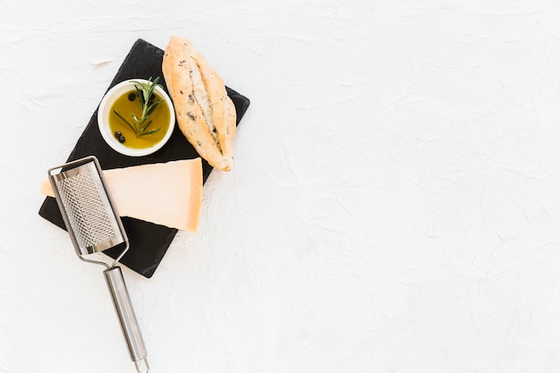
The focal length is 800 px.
Question: Distance from camera to the rosemary sprig: does it exceed 130 cm?
Answer: no

Question: In the actual world, the baguette at (199, 103) is how far from the rosemary sprig at (146, 108) in cm?
Answer: 6 cm

Question: Camera distance of the orange cheese piece in cm?
Answer: 90 cm

